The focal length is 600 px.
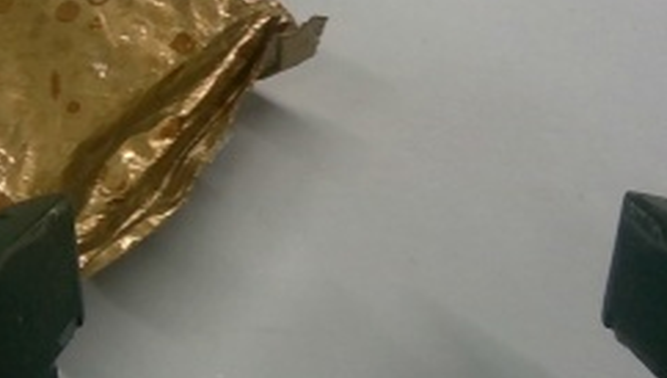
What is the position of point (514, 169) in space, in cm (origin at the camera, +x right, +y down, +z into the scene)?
(4.7, -0.5, 16.1)

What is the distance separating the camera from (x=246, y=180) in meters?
0.160

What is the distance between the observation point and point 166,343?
13.7 cm

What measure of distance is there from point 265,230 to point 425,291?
0.042 m

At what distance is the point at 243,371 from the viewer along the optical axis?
0.134m

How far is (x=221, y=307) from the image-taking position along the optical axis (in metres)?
0.142

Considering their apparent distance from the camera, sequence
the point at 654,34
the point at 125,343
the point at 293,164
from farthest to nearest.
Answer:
the point at 654,34 > the point at 293,164 > the point at 125,343

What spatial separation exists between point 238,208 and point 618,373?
96mm

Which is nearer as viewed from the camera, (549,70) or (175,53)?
(175,53)

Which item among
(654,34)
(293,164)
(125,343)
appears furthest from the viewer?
(654,34)

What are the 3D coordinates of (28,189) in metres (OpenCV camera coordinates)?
(-0.075, 0.000, 0.142)

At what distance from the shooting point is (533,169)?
0.529ft

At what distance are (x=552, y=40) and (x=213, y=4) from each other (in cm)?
10.2

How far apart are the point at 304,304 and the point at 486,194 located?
0.181 ft

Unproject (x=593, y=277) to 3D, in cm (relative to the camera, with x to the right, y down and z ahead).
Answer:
(6.1, 2.1, 14.5)

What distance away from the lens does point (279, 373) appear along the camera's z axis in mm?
134

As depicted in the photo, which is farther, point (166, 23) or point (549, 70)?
point (549, 70)

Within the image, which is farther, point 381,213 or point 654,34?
point 654,34

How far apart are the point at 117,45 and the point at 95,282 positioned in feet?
0.200

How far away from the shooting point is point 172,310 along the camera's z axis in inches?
5.56

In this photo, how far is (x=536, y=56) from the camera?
0.182m

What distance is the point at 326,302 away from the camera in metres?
0.142

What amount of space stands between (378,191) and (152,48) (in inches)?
2.71
